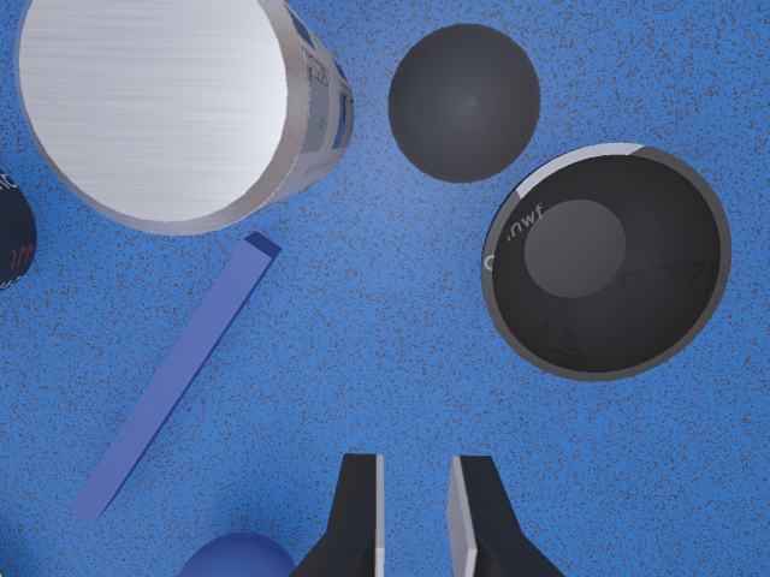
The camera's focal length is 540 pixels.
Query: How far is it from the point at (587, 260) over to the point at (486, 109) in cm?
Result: 9.9
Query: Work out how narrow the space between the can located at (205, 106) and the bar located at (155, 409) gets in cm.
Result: 2.0
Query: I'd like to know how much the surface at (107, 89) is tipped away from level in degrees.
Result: 0
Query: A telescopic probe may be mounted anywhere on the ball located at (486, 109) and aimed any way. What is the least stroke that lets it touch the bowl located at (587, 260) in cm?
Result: 0.7
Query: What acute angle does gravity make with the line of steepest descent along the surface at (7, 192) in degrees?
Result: 0
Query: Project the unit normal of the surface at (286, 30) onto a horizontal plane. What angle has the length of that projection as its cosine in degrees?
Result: 44
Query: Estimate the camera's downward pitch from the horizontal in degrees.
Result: 74
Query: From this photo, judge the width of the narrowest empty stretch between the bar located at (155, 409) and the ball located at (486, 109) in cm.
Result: 7.0
